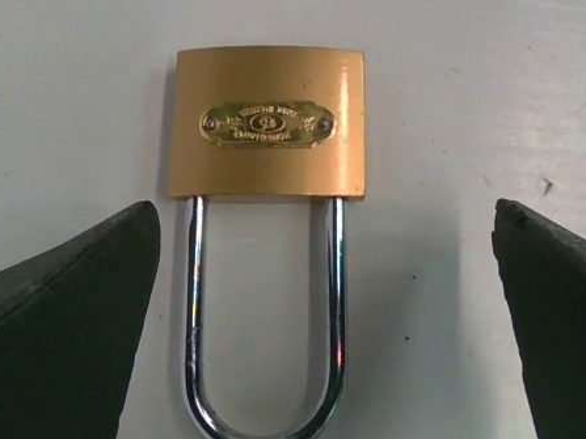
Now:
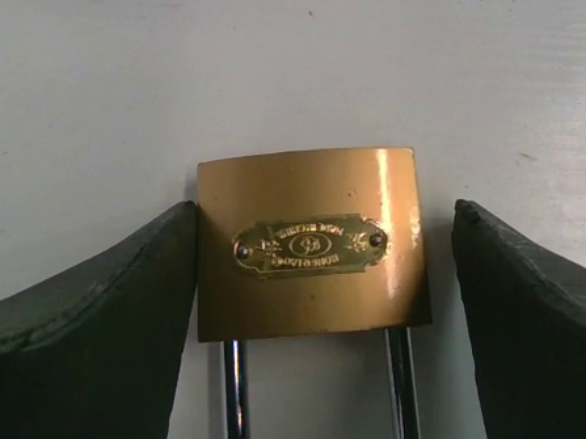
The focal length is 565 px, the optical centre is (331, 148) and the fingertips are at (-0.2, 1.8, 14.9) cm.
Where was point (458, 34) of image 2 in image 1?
out of view
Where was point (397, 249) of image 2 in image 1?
[343, 134]
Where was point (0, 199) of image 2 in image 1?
[0, 74]
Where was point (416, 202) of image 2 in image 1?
[361, 97]
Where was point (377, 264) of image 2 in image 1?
[323, 143]
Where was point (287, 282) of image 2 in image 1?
[245, 151]
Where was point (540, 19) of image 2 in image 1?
out of view
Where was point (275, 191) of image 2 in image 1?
[242, 78]
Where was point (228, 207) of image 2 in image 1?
[201, 89]
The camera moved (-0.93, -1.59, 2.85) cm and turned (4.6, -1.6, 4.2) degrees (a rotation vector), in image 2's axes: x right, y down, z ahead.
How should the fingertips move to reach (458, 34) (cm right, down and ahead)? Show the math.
Match in image 1: out of view, so can't triangulate
Estimated depth ≈ 17.0 cm
Right of the camera = (x − centre x) × depth ÷ focal length = (458 − 331) × 17.0 ÷ 565 = 3.8 cm
Down from the camera = (y − centre y) × depth ÷ focal length = (34 − 148) × 17.0 ÷ 565 = -3.4 cm
Offset = (right, down, depth) − fingertips = (3.8, -3.4, 17.0) − (-0.2, 1.8, 14.9) = (4.0, -5.2, 2.1) cm
If I closed now, would that point be between the fingertips? no
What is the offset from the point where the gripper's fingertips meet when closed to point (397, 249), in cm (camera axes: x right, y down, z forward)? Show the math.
Match in image 1: (343, 134)
Lens distortion: small
Without the rotation = (343, 134) rotated by (-4.6, 1.6, -4.2) degrees = (359, 178)
Shift in y = 178 − 249 = -71 px
Pixels from centre = 178 − 148 = 30 px
Depth = (focal length × move down − pixels from centre × move ahead) ÷ shift = (565 × (-1.59) − 30 × 2.85) ÷ (-71) = (-898.35 − 85.5) ÷ (-71) = -983.85 ÷ (-71) = 13.9 cm
Right of the camera = (x − centre x) × depth ÷ focal length = (397 − 331) × 13.9 ÷ 565 = 1.6 cm
Down from the camera = (y − centre y) × depth ÷ focal length = (249 − 148) × 13.9 ÷ 565 = 2.5 cm
Offset = (right, down, depth) − fingertips = (1.6, 2.5, 13.9) − (-0.2, 1.8, 14.9) = (1.8, 0.7, -1.0) cm
If I closed now, would that point be between the fingertips? yes
